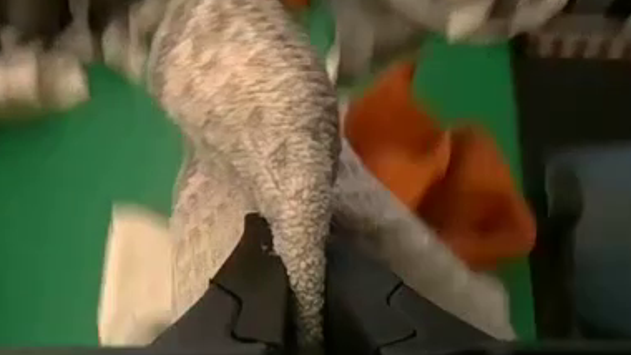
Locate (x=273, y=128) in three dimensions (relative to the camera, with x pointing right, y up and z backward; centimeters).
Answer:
(-0.8, 0.9, -9.7)

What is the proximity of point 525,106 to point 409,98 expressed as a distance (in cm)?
15.9

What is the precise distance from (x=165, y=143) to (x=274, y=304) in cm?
49.5

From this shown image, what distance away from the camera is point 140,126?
0.546 m

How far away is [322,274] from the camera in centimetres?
8.1

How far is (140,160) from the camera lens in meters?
0.528

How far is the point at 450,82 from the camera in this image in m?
0.578

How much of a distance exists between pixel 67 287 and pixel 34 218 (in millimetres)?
84

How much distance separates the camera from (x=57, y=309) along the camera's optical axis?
0.459 m

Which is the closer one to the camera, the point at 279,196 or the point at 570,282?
the point at 279,196

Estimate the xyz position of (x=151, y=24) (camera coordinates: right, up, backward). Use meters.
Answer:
(-0.189, 0.178, -0.594)

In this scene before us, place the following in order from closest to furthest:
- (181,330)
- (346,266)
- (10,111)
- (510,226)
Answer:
1. (181,330)
2. (346,266)
3. (510,226)
4. (10,111)

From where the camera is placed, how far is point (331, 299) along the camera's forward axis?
0.250ft

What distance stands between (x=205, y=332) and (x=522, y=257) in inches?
18.50

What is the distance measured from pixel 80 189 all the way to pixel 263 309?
501 millimetres

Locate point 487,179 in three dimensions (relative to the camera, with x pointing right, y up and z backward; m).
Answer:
(0.130, -0.001, -0.440)

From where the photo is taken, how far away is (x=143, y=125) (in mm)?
547

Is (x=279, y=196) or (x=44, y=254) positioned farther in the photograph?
(x=44, y=254)

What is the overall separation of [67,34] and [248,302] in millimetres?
605

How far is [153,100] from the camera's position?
22.13 inches

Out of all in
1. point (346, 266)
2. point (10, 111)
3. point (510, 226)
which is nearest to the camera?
point (346, 266)

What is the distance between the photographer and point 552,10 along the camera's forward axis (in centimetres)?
59.0

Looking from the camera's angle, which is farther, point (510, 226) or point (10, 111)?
point (10, 111)
